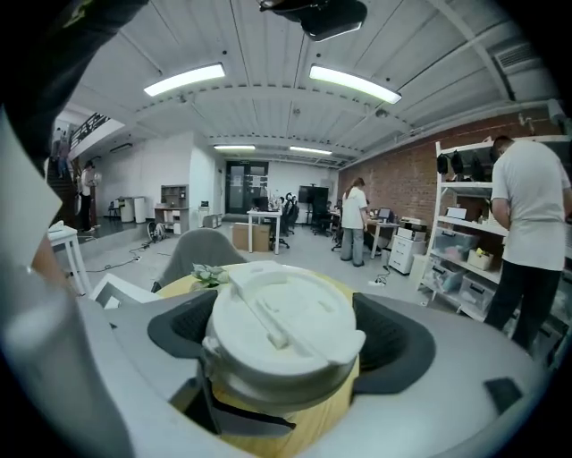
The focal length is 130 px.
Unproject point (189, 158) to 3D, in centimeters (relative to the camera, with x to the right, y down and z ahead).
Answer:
(-254.4, -182.2, 294.0)

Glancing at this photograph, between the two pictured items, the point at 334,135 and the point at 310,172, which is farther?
the point at 310,172

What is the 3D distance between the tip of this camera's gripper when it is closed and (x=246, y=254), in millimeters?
2482

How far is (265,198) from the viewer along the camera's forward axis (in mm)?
2470

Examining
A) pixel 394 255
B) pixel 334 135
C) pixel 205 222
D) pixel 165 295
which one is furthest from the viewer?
pixel 205 222

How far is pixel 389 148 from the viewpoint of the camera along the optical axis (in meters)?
2.526

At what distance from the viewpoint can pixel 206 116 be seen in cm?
236.3

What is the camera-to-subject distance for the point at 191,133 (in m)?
2.792

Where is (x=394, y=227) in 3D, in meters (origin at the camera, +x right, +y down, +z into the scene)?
(2.412, 0.014, 2.480)

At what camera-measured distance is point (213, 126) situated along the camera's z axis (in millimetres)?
2869

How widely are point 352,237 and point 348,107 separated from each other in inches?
93.55

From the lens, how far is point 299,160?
4.958 metres

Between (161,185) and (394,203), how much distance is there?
603.7 centimetres

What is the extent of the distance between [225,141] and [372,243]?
4936mm

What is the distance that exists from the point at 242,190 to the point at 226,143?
2058 mm

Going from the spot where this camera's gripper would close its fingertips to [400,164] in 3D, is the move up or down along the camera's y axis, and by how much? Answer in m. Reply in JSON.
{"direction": "up", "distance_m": 1.470}

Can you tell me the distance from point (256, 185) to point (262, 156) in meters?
1.191

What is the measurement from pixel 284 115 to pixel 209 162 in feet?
9.580

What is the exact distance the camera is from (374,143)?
3.101 metres

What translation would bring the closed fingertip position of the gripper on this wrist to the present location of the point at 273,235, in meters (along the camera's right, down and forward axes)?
(-0.220, 0.135, 2.799)

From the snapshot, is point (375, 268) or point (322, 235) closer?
point (375, 268)

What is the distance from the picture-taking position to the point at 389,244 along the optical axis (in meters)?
2.484

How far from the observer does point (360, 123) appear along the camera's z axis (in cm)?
221.5

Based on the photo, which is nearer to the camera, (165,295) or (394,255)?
(165,295)

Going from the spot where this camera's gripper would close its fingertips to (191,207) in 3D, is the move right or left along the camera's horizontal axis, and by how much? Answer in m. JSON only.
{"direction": "left", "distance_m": 2.575}

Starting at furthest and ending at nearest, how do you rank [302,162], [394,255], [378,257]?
[302,162] → [378,257] → [394,255]

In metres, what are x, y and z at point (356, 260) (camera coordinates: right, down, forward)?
(1.255, 0.590, 2.166)
